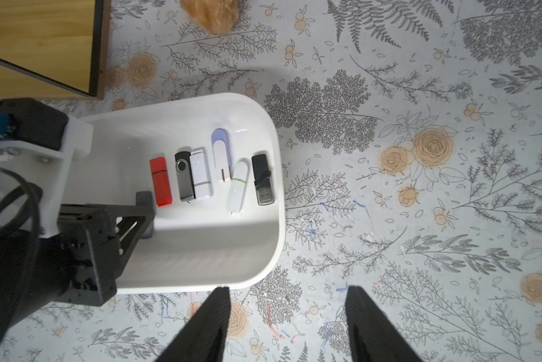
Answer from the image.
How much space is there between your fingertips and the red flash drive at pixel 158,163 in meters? Approximately 0.248 metres.
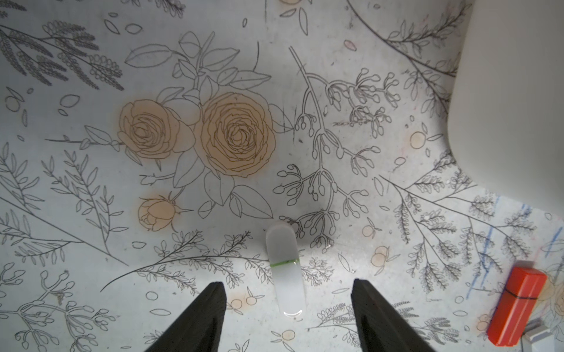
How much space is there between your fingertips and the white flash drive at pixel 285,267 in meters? Approximately 0.016 metres.
